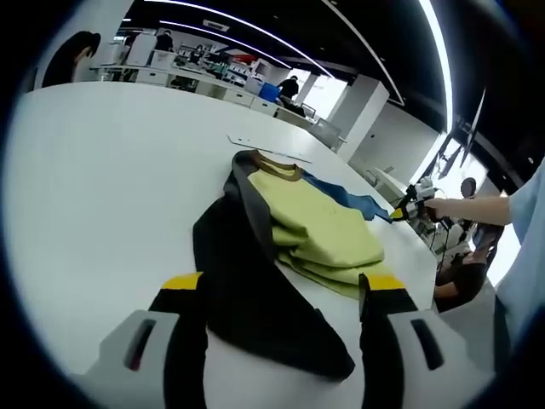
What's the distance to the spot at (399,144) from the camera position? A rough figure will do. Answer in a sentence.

The distance between the camera and the spot at (399,144) comes out to 404 centimetres.

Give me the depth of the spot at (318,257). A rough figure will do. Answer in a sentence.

Relative to the camera, the spot at (318,257) sits at a depth of 19 centimetres.

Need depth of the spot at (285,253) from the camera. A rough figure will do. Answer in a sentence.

Measured from the camera, the spot at (285,253) is 20 centimetres away.

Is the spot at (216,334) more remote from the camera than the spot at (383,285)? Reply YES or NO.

YES

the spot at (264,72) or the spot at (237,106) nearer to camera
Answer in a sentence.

Of the spot at (264,72) and the spot at (237,106), the camera is closer to the spot at (237,106).

